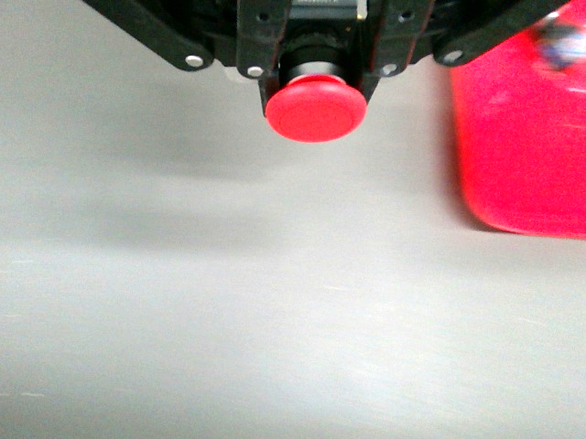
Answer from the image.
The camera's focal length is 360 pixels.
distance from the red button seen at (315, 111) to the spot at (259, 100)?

About 8.1 inches.

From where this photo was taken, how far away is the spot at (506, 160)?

About 13.0 inches.

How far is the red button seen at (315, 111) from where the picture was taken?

About 5.3 inches.

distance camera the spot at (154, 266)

About 11.0 inches.

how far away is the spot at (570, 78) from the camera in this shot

About 14.2 inches.

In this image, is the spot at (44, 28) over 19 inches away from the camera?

No.

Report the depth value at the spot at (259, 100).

About 12.8 inches.

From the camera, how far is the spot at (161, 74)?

About 12.7 inches.

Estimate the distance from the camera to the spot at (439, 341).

About 11.2 inches.

